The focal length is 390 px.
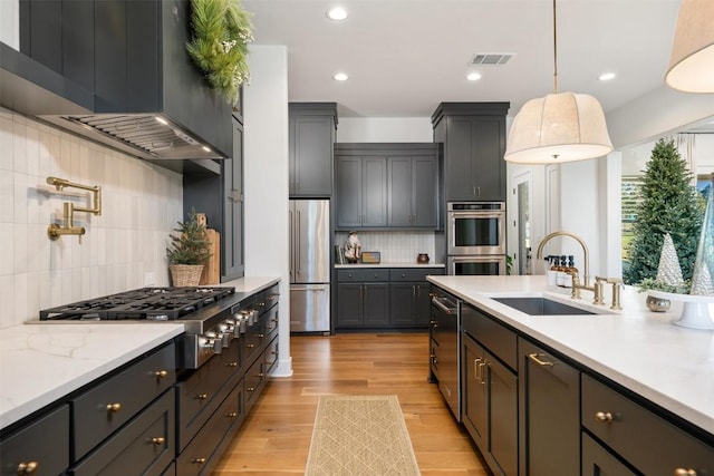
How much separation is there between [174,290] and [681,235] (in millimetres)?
5853

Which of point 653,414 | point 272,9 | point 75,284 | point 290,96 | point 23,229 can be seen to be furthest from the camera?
point 290,96

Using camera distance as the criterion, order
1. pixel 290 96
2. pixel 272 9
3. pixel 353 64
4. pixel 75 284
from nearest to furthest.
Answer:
pixel 75 284 < pixel 272 9 < pixel 353 64 < pixel 290 96

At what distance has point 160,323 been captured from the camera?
1501 mm

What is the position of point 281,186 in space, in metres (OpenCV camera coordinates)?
(-0.67, -0.46, 3.46)

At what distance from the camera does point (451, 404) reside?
2.56 meters

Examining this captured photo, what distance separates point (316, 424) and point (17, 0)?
2.63 metres

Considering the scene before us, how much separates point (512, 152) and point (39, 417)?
221cm

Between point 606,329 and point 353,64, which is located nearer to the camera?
point 606,329

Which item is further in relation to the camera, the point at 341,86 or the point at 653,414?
the point at 341,86

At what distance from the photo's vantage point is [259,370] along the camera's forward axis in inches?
107

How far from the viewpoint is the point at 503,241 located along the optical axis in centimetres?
506

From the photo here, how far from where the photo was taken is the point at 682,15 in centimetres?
92

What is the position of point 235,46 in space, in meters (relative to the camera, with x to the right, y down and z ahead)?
(-0.69, -1.09, 2.22)

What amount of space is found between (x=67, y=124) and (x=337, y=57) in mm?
2617

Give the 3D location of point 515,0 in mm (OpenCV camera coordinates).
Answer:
(1184, -1769, 2900)

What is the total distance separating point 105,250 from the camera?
209 cm

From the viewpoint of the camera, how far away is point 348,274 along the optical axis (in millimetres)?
5055

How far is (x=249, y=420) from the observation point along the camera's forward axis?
2600 millimetres

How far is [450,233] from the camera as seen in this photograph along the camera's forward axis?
16.7 feet

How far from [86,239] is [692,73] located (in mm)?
2480

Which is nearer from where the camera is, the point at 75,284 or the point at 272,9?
the point at 75,284

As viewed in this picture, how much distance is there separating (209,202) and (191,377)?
1.75 m
